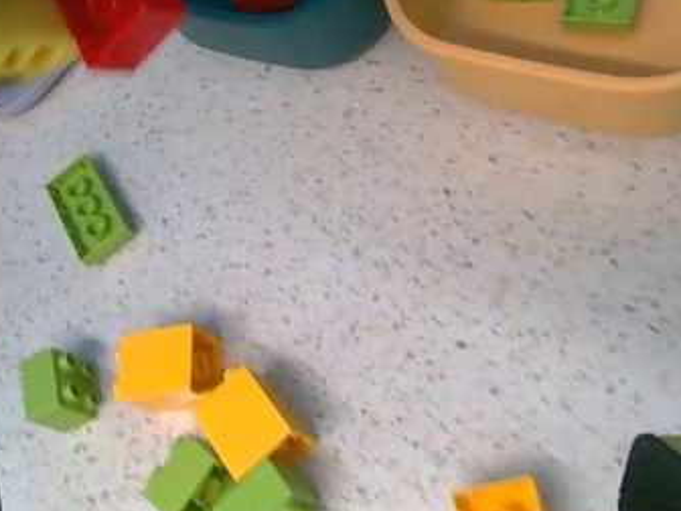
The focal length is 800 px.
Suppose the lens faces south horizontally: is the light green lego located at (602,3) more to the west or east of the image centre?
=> west
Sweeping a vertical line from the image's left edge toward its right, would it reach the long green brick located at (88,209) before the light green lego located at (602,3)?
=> yes
